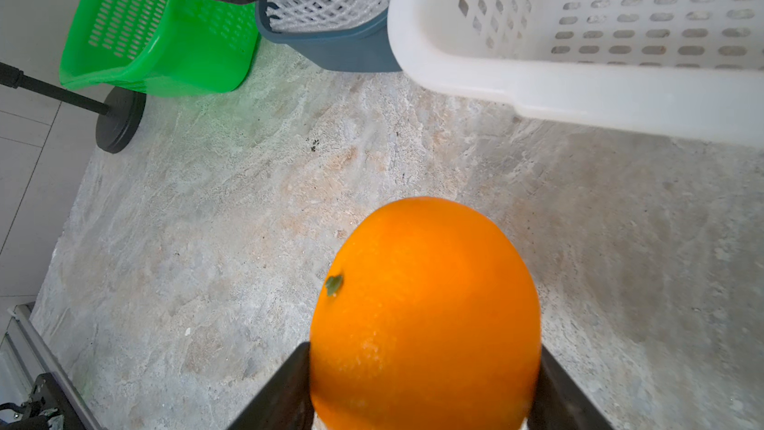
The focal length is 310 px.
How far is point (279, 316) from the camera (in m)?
0.262
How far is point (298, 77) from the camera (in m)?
0.321
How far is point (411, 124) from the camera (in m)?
0.243
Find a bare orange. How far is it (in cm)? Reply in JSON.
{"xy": [427, 292], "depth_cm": 7.3}
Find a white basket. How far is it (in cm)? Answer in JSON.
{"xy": [607, 97], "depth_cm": 8.8}
